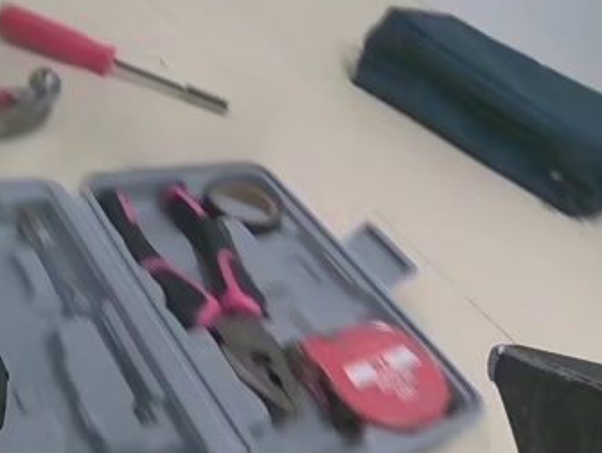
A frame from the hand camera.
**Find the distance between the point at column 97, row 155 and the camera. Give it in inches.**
The point at column 97, row 155 sits about 16.1 in away.

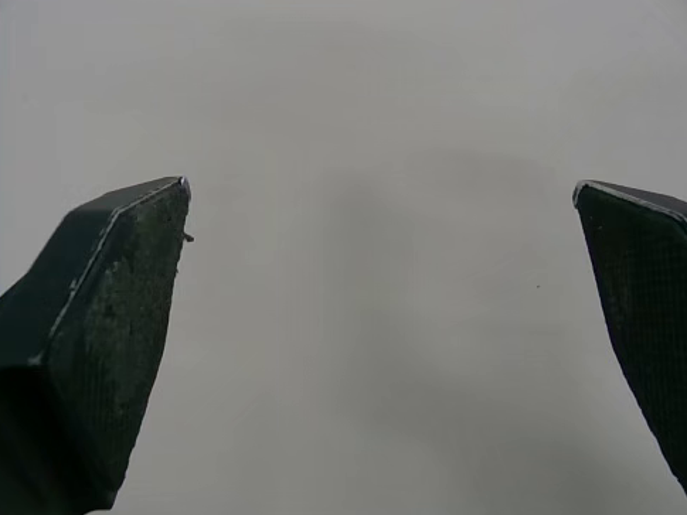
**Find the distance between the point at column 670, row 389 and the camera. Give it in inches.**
The point at column 670, row 389 sits about 2.8 in away.

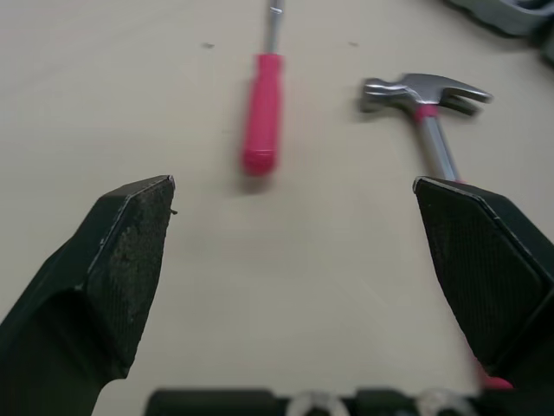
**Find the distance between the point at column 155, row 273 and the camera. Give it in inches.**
The point at column 155, row 273 sits about 3.2 in away.

